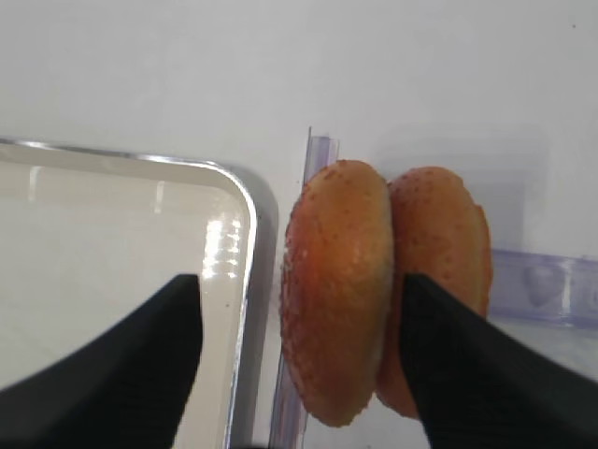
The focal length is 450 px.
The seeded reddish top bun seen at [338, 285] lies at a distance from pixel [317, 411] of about 48 millimetres.
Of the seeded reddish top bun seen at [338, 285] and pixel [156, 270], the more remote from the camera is pixel [156, 270].
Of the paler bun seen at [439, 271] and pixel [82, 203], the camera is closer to the paler bun seen at [439, 271].
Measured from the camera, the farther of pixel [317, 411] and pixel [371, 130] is pixel [371, 130].
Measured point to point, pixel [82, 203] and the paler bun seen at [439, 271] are 194 millimetres apart.
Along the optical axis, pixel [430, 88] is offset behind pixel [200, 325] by 116 millimetres.
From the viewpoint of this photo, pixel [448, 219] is 148 millimetres away.
